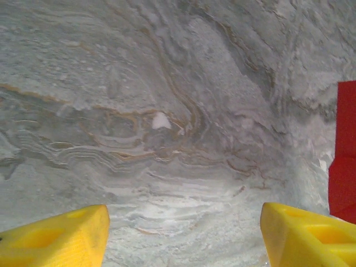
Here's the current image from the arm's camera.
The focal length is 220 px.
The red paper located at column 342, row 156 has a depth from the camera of 11.6 inches.
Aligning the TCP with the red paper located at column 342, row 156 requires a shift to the right.
